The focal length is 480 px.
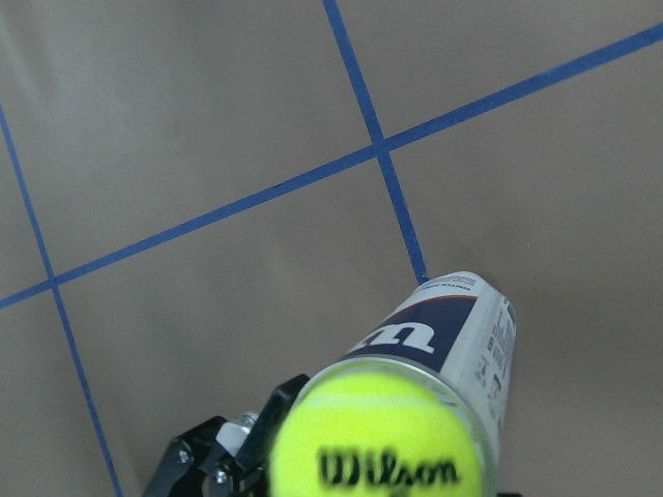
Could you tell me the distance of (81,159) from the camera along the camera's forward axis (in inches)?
19.30

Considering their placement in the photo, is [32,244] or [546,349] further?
[32,244]

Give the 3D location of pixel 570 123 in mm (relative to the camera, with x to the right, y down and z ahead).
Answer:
(158, -82, 317)

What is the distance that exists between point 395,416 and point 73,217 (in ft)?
1.61

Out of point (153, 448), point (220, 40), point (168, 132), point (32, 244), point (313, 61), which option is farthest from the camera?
point (32, 244)

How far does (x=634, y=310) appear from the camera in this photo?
315mm

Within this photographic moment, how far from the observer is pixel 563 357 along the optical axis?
1.100ft

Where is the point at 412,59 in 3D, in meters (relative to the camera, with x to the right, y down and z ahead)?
(0.060, -0.138, 0.351)

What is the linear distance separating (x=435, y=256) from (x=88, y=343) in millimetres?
389

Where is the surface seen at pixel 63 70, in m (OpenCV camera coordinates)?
(-0.273, -0.179, 0.485)

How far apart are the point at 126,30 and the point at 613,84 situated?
0.41 m

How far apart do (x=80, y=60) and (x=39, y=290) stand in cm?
25.5

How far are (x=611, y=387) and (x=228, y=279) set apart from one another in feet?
1.03

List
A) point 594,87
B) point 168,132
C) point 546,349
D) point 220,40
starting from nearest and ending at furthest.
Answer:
point 594,87 → point 546,349 → point 220,40 → point 168,132

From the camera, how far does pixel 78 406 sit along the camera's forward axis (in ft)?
1.76

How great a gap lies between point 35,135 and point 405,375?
0.54 m

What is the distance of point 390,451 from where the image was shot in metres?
0.11

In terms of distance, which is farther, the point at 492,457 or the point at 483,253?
the point at 483,253

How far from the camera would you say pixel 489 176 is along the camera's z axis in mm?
340

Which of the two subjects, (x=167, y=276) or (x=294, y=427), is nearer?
(x=294, y=427)

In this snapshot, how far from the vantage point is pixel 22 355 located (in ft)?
1.84

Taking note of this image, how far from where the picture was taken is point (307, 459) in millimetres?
116

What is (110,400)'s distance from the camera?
0.52 m
